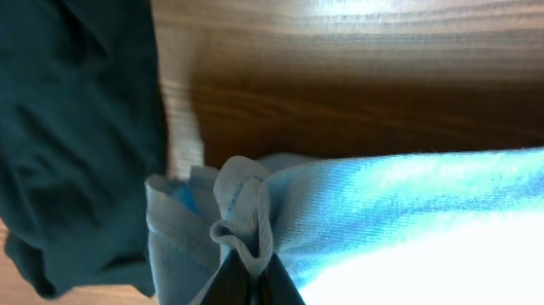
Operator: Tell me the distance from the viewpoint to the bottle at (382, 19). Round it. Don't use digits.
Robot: no bottle visible
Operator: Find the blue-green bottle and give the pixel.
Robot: can't see any blue-green bottle
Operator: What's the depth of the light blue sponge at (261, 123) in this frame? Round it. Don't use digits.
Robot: not found
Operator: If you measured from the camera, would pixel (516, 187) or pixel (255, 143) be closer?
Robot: pixel (516, 187)
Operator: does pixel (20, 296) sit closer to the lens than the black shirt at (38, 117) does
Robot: nope
